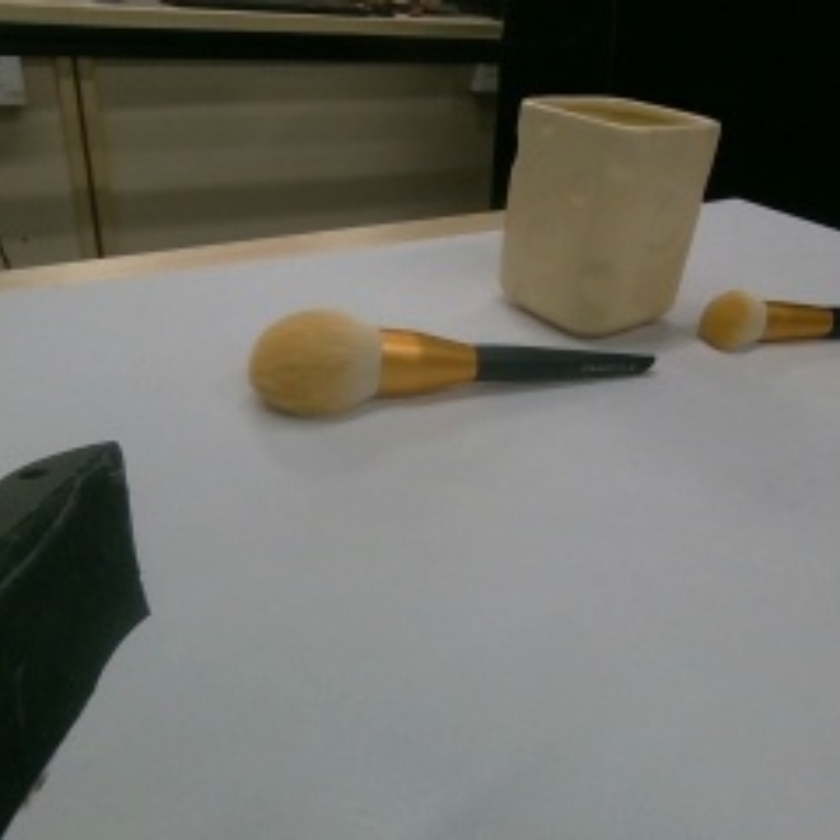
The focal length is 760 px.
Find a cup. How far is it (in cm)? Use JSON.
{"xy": [614, 159], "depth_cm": 35.0}
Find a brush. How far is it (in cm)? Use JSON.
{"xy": [330, 358], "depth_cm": 30.2}
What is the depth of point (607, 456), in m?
0.306
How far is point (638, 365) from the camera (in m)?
0.369
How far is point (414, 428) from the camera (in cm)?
31.4
